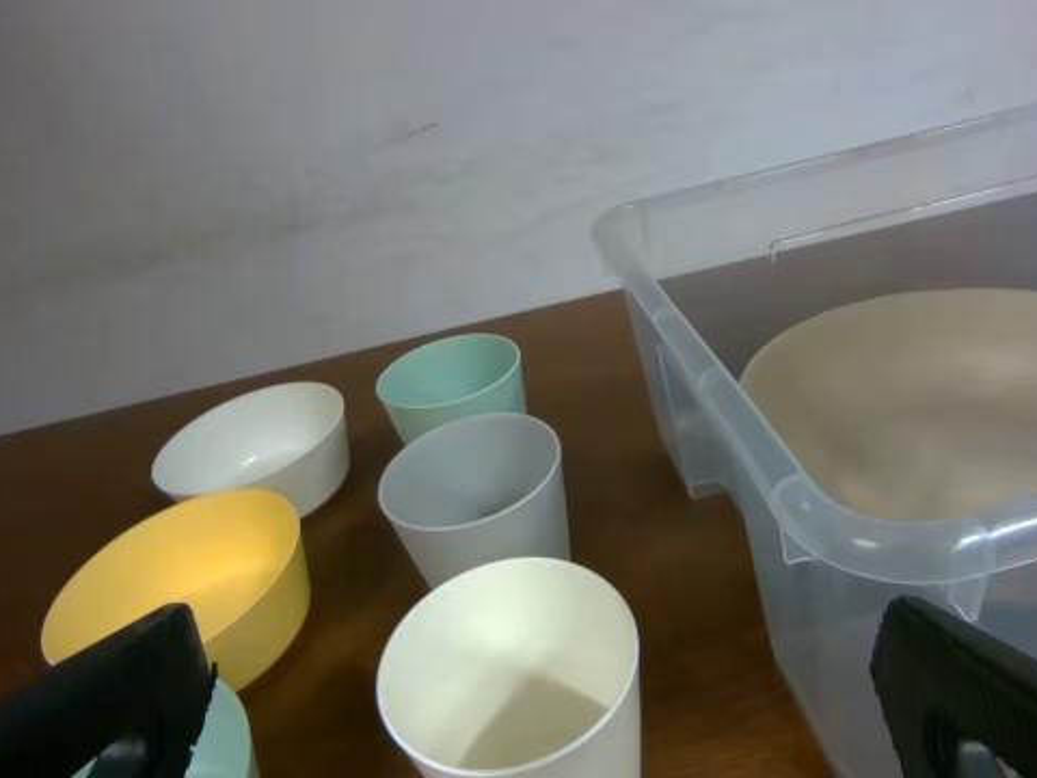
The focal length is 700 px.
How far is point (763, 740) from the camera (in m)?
0.25
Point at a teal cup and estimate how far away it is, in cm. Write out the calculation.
Location: (452, 379)
Endpoints: (384, 402), (519, 365)
Span in pixels = √((519 − 384)² + (402 − 365)²) = 140 px
Real span ≈ 7.5 cm
Depth = focal length × real span / span in pixels = 700 × 7.5 / 140 = 37.5 cm
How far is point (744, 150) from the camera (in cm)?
58.3
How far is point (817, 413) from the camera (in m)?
0.36
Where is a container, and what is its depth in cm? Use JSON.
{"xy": [1009, 202], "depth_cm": 39.0}
